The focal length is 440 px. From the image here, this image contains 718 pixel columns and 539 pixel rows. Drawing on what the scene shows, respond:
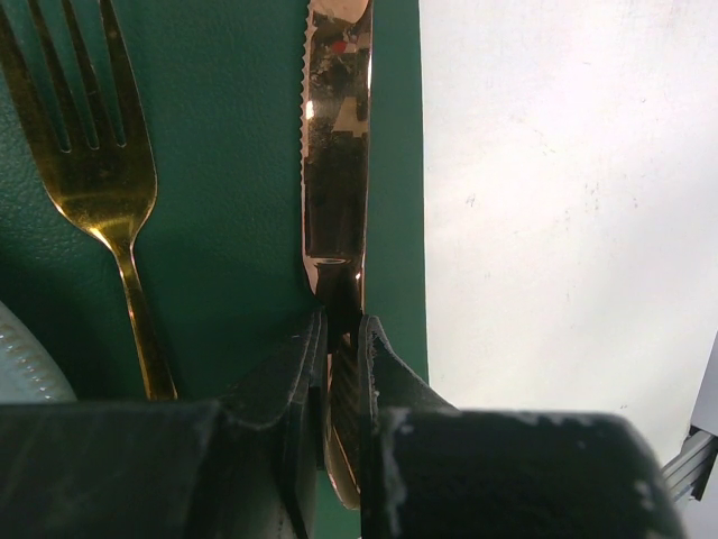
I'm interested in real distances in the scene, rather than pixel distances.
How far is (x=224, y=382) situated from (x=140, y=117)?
0.080 m

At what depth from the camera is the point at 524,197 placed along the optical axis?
178 mm

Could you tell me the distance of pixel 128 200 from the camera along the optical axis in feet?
0.339

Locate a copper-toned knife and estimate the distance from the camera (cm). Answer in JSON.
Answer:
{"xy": [337, 168], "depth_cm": 12.5}

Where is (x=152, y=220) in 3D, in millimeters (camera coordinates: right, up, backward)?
(-53, 13, -110)

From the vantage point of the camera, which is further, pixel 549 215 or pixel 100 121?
pixel 549 215

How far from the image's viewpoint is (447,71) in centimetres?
13.9

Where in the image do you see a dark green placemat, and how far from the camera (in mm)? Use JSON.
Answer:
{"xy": [224, 168], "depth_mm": 115}

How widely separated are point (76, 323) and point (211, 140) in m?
0.057

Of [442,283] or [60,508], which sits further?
[442,283]

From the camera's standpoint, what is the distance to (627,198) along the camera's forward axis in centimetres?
21.5

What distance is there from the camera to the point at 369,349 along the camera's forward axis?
4.17 inches

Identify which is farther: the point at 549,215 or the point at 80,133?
the point at 549,215

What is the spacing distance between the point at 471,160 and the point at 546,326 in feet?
0.351

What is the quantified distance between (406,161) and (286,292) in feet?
0.187

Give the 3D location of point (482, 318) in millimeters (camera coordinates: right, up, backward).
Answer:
(52, -20, -192)

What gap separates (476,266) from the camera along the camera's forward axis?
0.178 m

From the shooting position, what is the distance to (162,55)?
99 mm

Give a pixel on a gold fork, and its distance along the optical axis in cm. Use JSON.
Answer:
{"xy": [95, 168], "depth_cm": 9.7}

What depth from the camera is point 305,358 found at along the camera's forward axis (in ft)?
0.327
